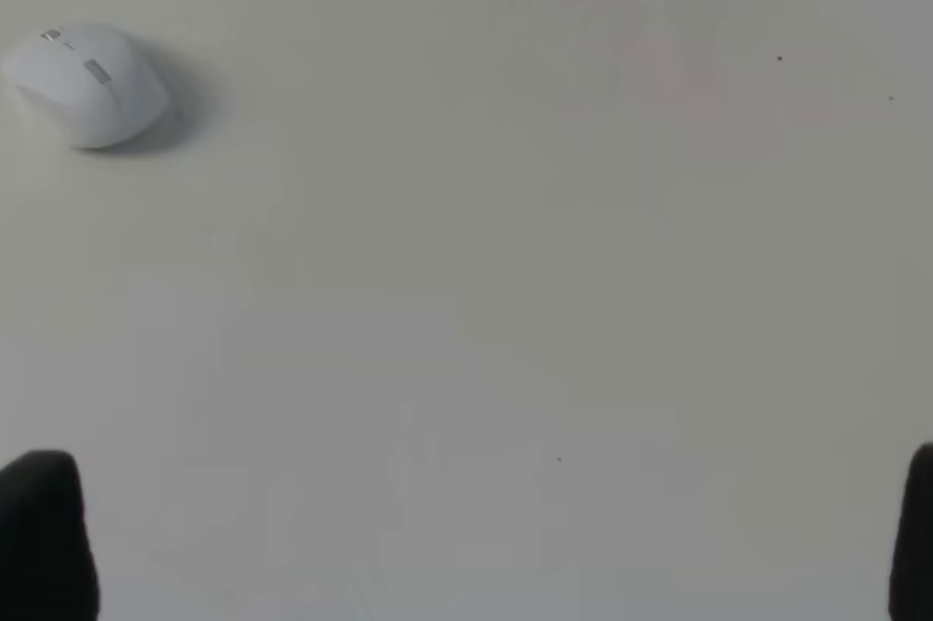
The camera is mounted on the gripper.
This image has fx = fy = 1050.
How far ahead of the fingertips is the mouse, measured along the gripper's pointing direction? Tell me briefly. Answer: 0.380 metres or so.
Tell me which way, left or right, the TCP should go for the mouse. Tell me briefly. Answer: The answer is left.
